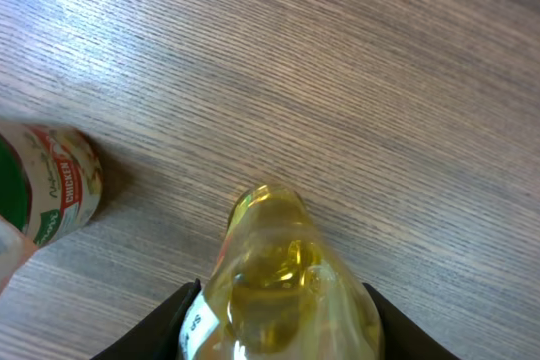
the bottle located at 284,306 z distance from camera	7 centimetres
